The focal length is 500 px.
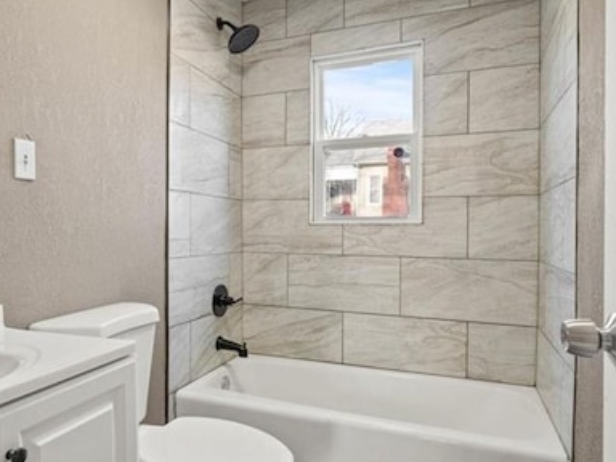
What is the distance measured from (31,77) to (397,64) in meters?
1.95

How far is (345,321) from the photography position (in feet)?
9.27

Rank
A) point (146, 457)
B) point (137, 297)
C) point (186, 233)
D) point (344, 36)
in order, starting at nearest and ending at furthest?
1. point (146, 457)
2. point (137, 297)
3. point (186, 233)
4. point (344, 36)

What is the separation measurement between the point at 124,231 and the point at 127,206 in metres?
0.11

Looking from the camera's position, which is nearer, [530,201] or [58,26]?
[58,26]

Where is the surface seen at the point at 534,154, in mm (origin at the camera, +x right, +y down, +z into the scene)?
(1063, -366, 2542)

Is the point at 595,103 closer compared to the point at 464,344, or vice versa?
the point at 595,103

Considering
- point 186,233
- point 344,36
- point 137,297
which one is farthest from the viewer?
point 344,36

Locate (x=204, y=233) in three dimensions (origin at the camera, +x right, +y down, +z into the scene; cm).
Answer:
(-55, 1, 254)

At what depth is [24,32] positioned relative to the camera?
1.43m

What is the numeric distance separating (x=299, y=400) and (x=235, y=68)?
194 cm

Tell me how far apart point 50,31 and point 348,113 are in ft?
5.69

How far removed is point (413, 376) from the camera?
267cm

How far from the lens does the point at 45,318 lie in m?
1.50

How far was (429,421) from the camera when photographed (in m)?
2.63

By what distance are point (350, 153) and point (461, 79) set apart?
2.20 ft

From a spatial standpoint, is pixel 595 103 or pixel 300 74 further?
pixel 300 74

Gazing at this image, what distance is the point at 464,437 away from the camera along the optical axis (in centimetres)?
199

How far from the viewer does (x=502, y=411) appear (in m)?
2.47

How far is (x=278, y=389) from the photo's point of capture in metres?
2.83

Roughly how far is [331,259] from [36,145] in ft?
5.72

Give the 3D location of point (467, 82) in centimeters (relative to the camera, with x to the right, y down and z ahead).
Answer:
(79, -75, 263)

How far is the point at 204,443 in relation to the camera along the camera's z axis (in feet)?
5.44
